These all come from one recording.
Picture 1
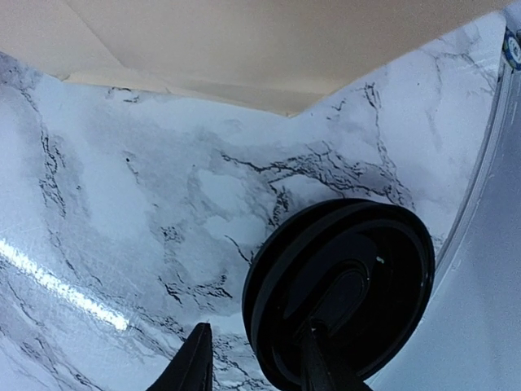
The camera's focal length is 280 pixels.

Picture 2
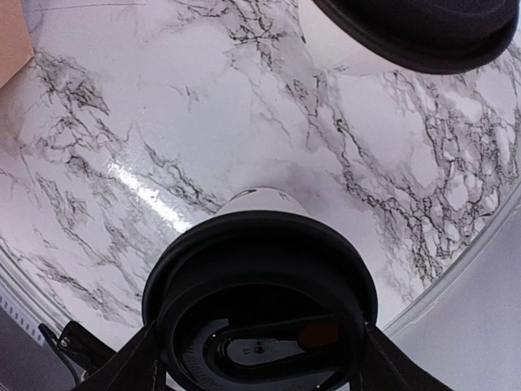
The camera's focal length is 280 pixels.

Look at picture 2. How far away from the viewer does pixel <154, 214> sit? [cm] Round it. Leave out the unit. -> 20
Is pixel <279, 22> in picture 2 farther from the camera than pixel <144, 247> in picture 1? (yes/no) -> Yes
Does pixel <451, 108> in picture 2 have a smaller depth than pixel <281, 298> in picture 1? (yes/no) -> No
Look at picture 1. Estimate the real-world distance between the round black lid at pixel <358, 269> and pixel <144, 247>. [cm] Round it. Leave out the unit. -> 10
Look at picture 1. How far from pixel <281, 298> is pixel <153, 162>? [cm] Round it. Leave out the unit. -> 8
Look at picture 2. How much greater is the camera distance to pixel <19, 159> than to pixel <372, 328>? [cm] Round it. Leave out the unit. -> 12
